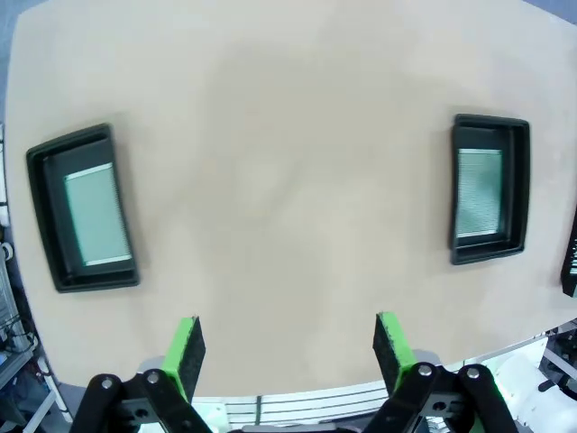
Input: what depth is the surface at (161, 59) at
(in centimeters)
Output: 33.1 centimeters
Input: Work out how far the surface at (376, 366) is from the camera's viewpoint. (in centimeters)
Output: 43.7 centimeters
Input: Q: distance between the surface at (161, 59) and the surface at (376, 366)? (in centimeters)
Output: 50.3 centimeters
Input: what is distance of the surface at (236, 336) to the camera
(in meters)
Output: 0.408 meters
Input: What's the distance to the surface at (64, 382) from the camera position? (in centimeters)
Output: 40.9 centimeters
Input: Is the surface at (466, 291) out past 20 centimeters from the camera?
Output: yes
